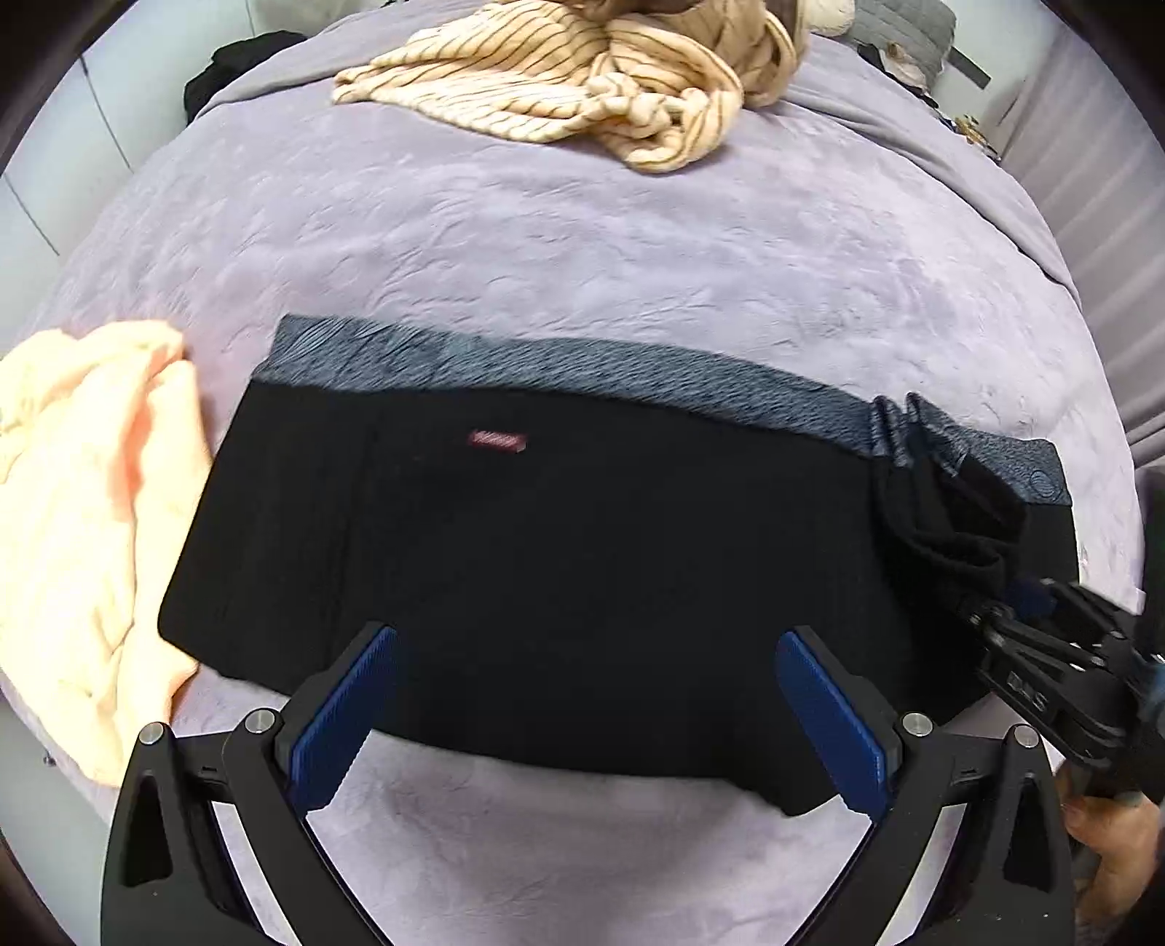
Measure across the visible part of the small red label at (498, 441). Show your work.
Physical size ~ 2.6 cm
Endpoints: (469, 438), (526, 444)
Size in pixels = sqrt((526 - 469)**2 + (444 - 438)**2) = 57 px
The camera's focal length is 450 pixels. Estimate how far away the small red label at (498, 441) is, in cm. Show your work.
Depth = focal length * physical size / size in pixels = 450 * 2.6 / 57 = 20.5 cm
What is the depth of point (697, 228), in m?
0.27
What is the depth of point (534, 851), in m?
0.15
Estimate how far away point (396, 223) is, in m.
0.24
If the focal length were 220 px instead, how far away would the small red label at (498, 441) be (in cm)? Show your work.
Depth = focal length * physical size / size in pixels = 220 * 2.6 / 57 = 10.0 cm
